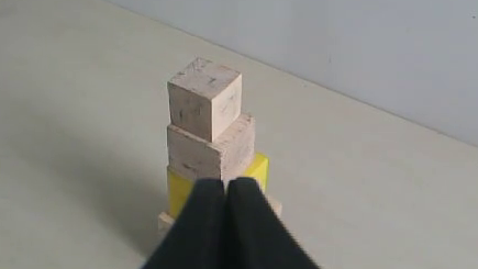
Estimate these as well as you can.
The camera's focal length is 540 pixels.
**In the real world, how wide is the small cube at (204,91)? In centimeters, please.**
6 cm or so.

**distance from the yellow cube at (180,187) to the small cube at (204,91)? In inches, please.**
Roughly 4 in.

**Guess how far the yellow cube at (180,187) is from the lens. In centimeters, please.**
44 cm, roughly.

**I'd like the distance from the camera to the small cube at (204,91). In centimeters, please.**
Around 40 cm.

